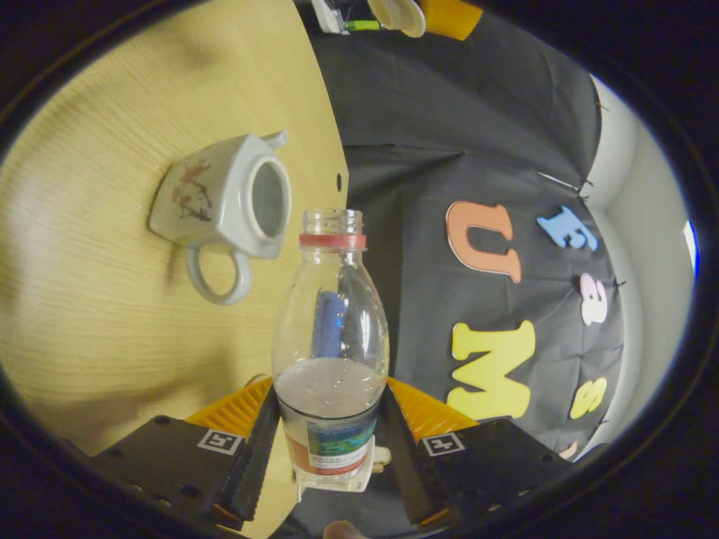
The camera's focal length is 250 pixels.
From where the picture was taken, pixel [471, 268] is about 724mm away.
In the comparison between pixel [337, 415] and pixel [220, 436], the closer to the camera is pixel [220, 436].
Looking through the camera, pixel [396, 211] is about 809mm away.
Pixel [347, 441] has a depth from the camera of 95mm.
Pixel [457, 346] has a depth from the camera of 628mm.
